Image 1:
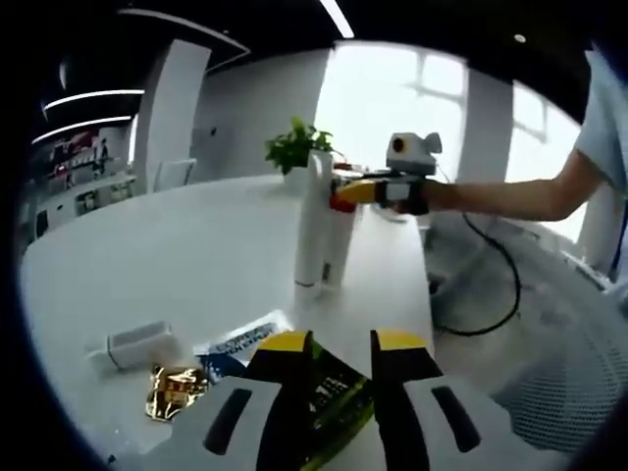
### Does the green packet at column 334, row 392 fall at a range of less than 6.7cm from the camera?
no

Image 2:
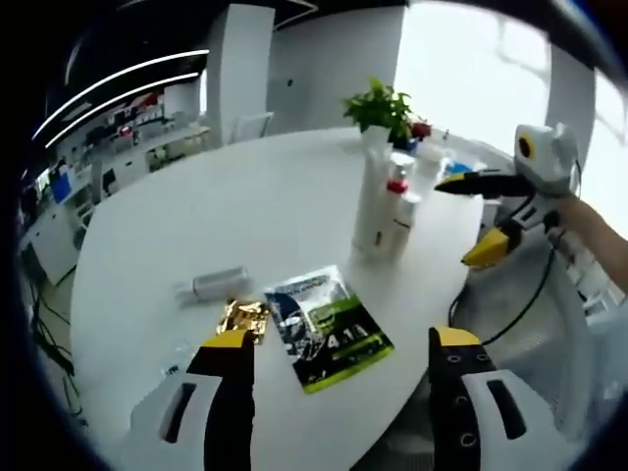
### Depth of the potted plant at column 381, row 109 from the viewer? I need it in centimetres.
83.2cm

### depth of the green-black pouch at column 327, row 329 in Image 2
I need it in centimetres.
23.7cm

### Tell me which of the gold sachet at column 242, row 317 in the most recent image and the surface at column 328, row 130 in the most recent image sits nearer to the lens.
the gold sachet at column 242, row 317 in the most recent image

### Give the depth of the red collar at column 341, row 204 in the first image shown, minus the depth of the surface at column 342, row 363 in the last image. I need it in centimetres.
4.4cm

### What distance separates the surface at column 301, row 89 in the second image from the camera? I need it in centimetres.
240.6cm

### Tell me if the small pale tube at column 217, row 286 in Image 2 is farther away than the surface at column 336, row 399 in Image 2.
yes

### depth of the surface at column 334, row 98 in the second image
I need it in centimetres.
229.9cm

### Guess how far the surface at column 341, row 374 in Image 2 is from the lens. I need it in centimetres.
19.6cm

